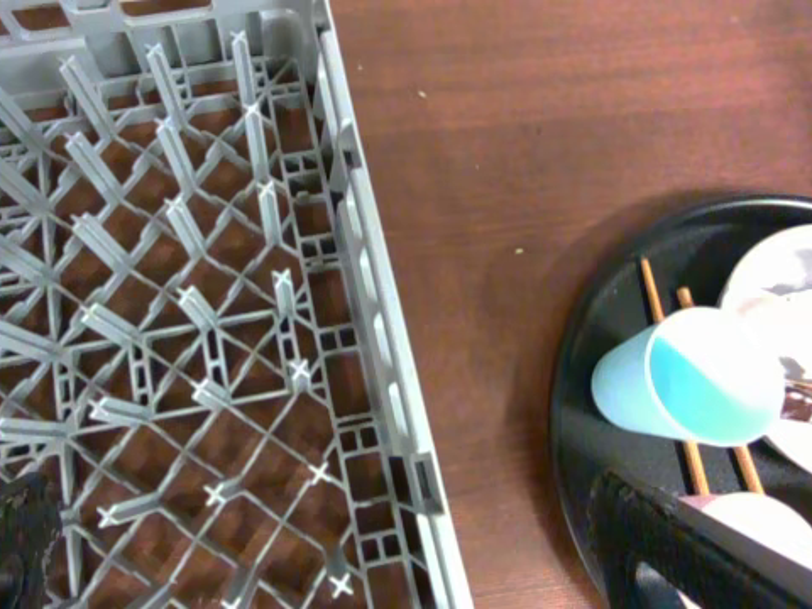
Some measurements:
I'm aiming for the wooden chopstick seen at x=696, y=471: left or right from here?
I'm going with right.

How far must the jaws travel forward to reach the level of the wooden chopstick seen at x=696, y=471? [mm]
Roughly 209 mm ahead of the tips.

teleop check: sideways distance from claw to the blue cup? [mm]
It comes to 227 mm right.

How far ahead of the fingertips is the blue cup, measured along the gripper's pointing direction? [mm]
About 215 mm along the axis.

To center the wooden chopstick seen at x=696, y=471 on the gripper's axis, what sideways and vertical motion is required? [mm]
Go 248 mm right and 188 mm down.

